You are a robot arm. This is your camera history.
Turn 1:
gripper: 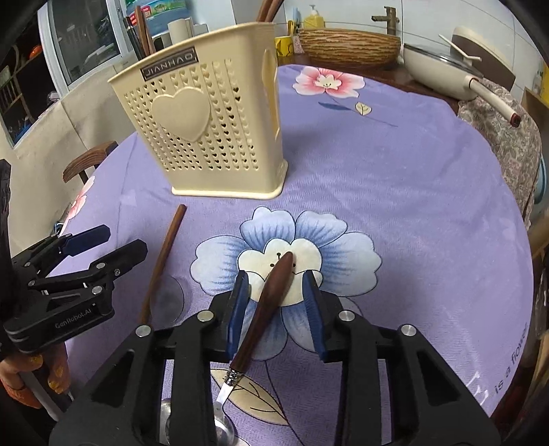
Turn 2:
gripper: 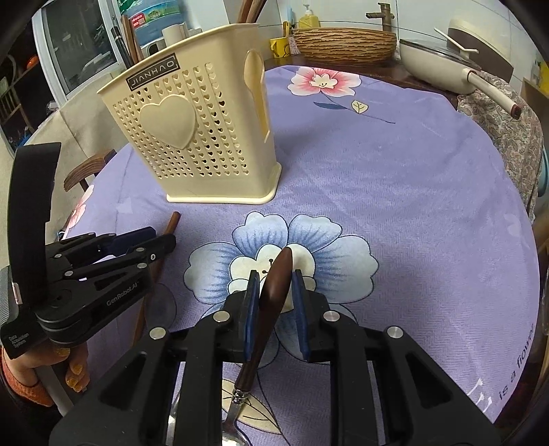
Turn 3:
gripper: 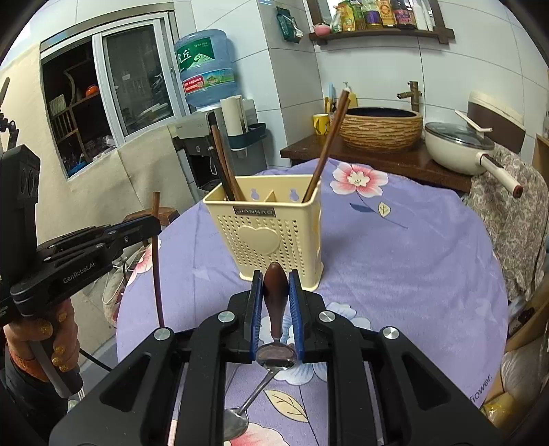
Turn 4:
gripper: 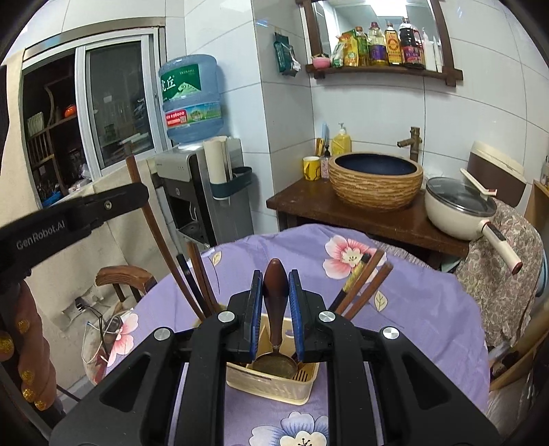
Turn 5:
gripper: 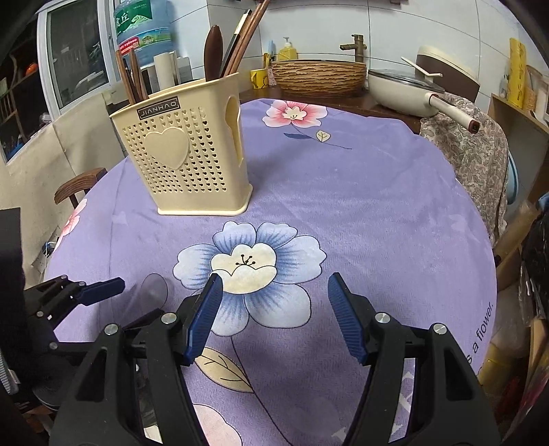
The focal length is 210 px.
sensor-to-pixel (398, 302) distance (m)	0.145
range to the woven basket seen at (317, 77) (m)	0.580
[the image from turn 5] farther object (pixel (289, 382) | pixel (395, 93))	pixel (395, 93)
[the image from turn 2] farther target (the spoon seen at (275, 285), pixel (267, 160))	pixel (267, 160)
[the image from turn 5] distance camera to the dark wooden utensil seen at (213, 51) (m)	0.121
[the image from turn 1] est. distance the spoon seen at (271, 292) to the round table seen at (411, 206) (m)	0.149
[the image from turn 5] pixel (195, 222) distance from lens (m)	0.249
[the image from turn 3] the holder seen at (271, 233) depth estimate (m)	0.251
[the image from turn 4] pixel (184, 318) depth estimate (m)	0.384
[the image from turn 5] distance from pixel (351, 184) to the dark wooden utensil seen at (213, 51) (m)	0.226
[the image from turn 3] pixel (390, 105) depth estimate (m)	0.850
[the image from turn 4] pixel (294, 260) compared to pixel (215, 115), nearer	pixel (294, 260)
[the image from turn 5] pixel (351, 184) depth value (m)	0.266
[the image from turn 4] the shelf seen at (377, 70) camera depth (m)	0.678
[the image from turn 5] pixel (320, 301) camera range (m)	0.160
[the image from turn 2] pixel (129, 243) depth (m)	0.162
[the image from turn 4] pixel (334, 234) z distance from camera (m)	0.542
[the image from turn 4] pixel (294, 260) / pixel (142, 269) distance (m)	0.436
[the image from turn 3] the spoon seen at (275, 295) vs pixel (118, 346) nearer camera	spoon seen at (275, 295)
